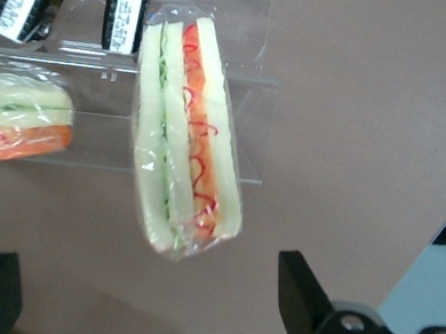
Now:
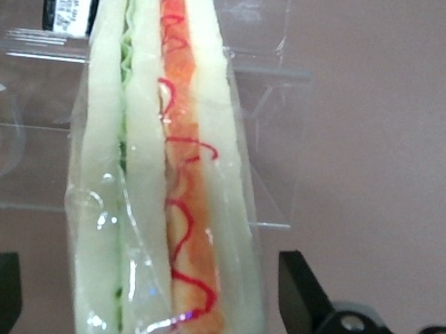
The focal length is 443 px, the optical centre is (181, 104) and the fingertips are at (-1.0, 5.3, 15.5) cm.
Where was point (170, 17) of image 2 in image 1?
[189, 46]
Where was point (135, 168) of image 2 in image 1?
[172, 138]
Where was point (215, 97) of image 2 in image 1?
[217, 99]
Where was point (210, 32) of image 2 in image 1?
[214, 58]
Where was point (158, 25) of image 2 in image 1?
[181, 52]
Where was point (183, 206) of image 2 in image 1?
[199, 159]
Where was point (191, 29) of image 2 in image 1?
[202, 56]
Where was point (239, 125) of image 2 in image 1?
[230, 115]
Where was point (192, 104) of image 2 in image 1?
[204, 103]
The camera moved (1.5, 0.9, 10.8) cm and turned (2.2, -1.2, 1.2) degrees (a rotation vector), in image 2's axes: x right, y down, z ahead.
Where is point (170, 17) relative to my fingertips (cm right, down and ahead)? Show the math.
Match in image 1: (189, 46)
Lens distortion: small
With the camera's turn undone = (189, 46) rotated by (-2.2, 1.2, -1.2) degrees = (197, 63)
Shift in y = 63 − 17 = 46 px
Pixels from centre = 63 − 104 = -41 px
Depth = (focal length × move down − pixels from centre × move ahead) / shift = (443 × 0.9 − (-41) × 10.8) / 46 = (398.7 − (-442.8)) / 46 = 841.5 / 46 = 18.3 cm
Right of the camera = (x − centre x) × depth / focal length = (170 − 181) × 18.3 / 443 = -0.5 cm
Down from the camera = (y − centre y) × depth / focal length = (17 − 104) × 18.3 / 443 = -3.6 cm
From the fingertips = (right, down, depth) − fingertips = (-0.5, -3.6, 18.3) − (-1.0, 5.3, 15.5) = (0.5, -8.9, 2.8) cm
Between the fingers? no
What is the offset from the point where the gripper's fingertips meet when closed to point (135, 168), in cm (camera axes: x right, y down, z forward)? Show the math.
Match in image 1: (172, 138)
Lens distortion: small
With the camera's turn undone = (172, 138) rotated by (-2.2, 1.2, -1.2) degrees = (182, 155)
Shift in x = 182 − 135 = 47 px
Pixels from centre = 182 − 181 = 1 px
Depth = (focal length × move right − pixels from centre × move ahead) / shift = (443 × 1.5 − 1 × 10.8) / 47 = (664.5 − 10.8) / 47 = 653.7 / 47 = 13.9 cm
Right of the camera = (x − centre x) × depth / focal length = (135 − 181) × 13.9 / 443 = -1.4 cm
Down from the camera = (y − centre y) × depth / focal length = (168 − 104) × 13.9 / 443 = 2.0 cm
From the fingertips = (right, down, depth) − fingertips = (-1.4, 2.0, 13.9) − (-1.0, 5.3, 15.5) = (-0.4, -3.3, -1.6) cm
Between the fingers? no
